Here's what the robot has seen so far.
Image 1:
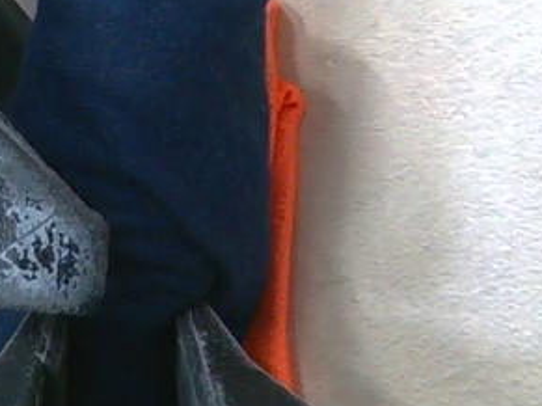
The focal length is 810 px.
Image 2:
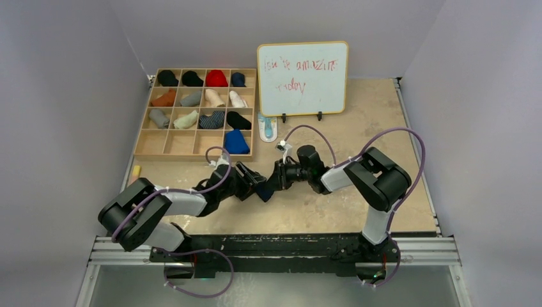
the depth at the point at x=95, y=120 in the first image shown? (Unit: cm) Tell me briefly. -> Somewhere near 12.7 cm.
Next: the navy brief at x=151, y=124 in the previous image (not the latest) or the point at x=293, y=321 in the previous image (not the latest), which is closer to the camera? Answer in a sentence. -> The navy brief at x=151, y=124 in the previous image (not the latest) sits closer.
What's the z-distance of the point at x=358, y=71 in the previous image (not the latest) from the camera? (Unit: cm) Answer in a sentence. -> It's about 15.0 cm away.
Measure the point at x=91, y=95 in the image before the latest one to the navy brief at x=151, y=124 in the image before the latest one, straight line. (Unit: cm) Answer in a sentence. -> They're about 1.1 cm apart.
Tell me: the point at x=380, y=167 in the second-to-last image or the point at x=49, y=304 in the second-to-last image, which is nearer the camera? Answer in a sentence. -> The point at x=49, y=304 in the second-to-last image is nearer the lens.
